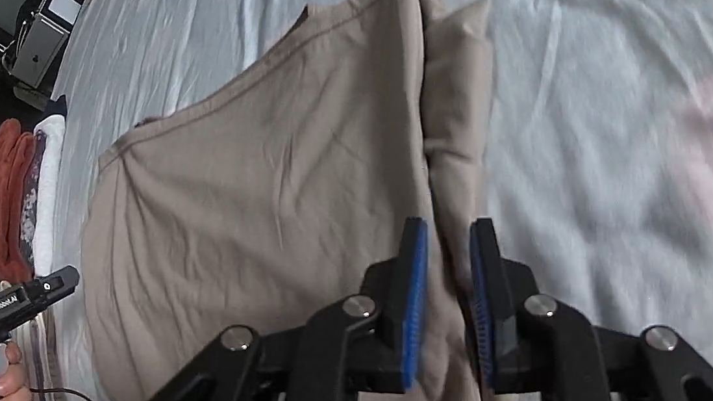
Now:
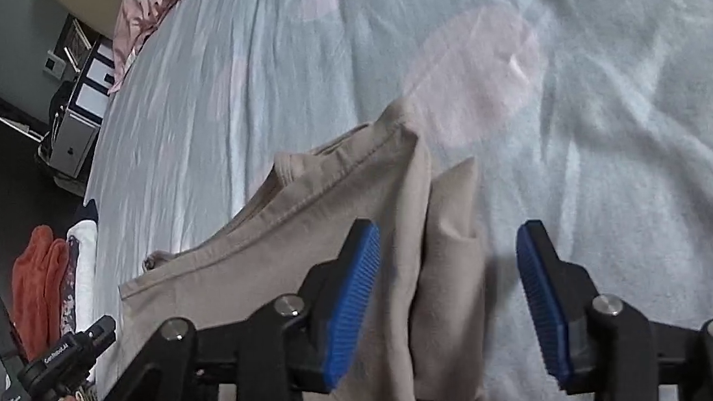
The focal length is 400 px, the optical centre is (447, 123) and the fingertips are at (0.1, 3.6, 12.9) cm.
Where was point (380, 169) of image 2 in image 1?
[387, 11]
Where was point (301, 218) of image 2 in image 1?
[301, 51]
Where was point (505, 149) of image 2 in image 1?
[508, 1]
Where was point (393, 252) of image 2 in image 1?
[403, 59]
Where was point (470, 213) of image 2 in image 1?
[484, 26]
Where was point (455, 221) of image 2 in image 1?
[473, 26]
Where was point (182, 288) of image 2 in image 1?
[168, 144]
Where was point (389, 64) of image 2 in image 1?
out of view
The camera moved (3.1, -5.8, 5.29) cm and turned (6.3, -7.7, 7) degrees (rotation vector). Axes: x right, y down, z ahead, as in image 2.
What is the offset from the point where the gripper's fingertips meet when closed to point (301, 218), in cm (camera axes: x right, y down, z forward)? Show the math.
Match in image 1: (301, 51)
Lens distortion: too large to triangulate
Depth ≈ 19.4 cm
Right of the camera ≈ -7.6 cm
Down from the camera ≈ 4.9 cm
From the fingertips = (right, down, depth) − fingertips = (-7.6, 4.9, 19.4) − (0.1, 3.6, 12.9) = (-7.7, 1.3, 6.5) cm
Between the fingers? no
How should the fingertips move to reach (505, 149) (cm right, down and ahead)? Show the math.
Match in image 1: (508, 1)
Lens distortion: small
Without the rotation = (508, 1) rotated by (-6.3, 7.7, -7) degrees = (549, 35)
Shift in y = 35 − 149 = -114 px
Pixels from centre = 35 − 123 = -88 px
Depth = (focal length × move down − pixels from centre × move ahead) / shift = (400 × (-5.8) − (-88) × 5.29) / (-114) = (-2320 − (-465.52)) / (-114) = -1854.48 / (-114) = 16.3 cm
Right of the camera = (x − centre x) × depth / focal length = (505 − 447) × 16.3 / 400 = 2.4 cm
Down from the camera = (y − centre y) × depth / focal length = (149 − 123) × 16.3 / 400 = 1.1 cm
From the fingertips = (right, down, depth) − fingertips = (2.4, 1.1, 16.3) − (0.1, 3.6, 12.9) = (2.3, -2.5, 3.4) cm
Between the fingers? no
